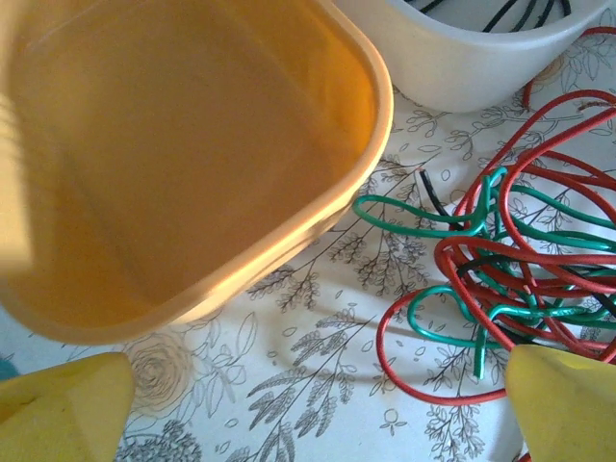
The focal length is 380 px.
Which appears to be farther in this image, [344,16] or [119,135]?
[119,135]

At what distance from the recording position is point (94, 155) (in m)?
0.21

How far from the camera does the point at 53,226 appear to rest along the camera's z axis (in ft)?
0.56

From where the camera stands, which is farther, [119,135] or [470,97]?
[119,135]

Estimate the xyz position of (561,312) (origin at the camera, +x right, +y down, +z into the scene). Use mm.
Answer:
(101, 33, 150)

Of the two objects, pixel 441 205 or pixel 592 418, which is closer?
pixel 592 418

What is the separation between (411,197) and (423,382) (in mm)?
88

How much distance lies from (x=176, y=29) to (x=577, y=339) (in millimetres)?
278

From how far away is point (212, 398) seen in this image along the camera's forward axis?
17.2 centimetres

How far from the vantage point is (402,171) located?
19.6 centimetres

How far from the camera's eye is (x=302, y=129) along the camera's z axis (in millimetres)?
205

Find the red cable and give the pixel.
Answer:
(452, 252)

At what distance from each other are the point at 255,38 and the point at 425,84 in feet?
0.36

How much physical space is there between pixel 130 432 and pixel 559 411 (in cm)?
17.4

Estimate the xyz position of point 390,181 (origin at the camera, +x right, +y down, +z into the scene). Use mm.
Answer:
(41, -26, 195)

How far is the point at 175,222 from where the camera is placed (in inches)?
7.76

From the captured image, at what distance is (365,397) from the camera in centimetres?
16.5

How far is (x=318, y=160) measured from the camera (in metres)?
0.20
